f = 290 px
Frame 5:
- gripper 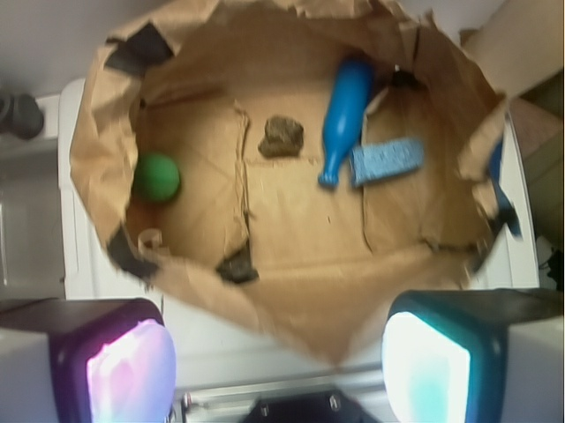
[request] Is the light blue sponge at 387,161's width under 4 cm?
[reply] Yes.
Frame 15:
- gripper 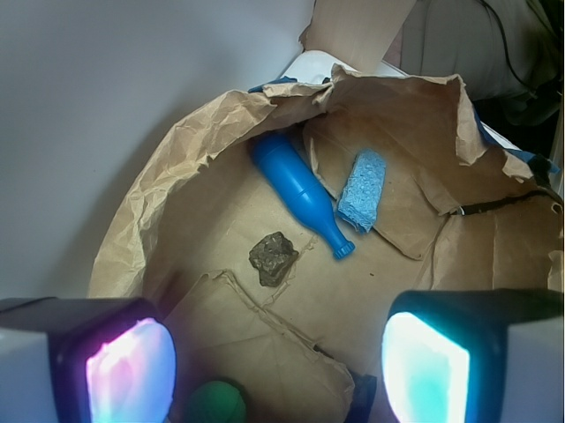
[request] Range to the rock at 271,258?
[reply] 20.8 cm.
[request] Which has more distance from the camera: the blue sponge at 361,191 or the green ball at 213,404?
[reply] The blue sponge.
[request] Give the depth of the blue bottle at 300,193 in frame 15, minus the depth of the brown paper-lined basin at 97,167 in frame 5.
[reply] 5.9 cm.
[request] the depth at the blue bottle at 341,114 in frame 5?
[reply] 24.1 cm.
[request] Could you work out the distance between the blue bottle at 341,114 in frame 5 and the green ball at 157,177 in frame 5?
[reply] 16.0 cm.
